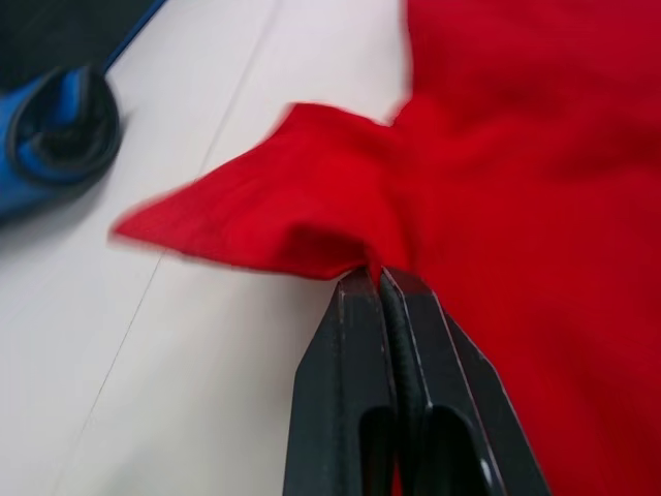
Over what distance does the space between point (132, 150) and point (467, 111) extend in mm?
243

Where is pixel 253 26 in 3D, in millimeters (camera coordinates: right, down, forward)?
(-61, -174, 318)

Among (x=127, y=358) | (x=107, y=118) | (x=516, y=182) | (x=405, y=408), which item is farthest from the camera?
(x=107, y=118)

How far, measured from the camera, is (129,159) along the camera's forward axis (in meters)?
0.291

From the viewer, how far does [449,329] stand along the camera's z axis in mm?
67

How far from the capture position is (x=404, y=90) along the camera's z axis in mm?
198

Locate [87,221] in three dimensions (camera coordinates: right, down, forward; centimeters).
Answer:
(-17.2, -1.8, 28.3)

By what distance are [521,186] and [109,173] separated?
278 mm

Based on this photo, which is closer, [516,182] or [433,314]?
[433,314]

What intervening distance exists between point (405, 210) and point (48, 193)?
0.813 ft

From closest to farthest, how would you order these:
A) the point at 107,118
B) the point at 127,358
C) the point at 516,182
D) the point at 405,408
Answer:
1. the point at 405,408
2. the point at 516,182
3. the point at 127,358
4. the point at 107,118

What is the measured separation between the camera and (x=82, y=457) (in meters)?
0.176

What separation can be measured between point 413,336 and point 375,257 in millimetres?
41

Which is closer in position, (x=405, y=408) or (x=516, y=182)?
(x=405, y=408)

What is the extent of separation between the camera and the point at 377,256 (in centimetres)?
10.4

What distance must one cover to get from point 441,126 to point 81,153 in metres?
0.237

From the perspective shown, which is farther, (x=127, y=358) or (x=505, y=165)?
(x=127, y=358)

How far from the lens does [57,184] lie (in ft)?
0.845

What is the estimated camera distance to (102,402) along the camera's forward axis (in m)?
0.187

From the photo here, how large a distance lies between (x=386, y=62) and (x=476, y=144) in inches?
3.73

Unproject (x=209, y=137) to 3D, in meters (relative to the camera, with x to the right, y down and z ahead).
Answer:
(-0.079, -0.071, 0.264)

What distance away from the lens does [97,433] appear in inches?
7.00

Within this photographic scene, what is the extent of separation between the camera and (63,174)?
0.256 metres
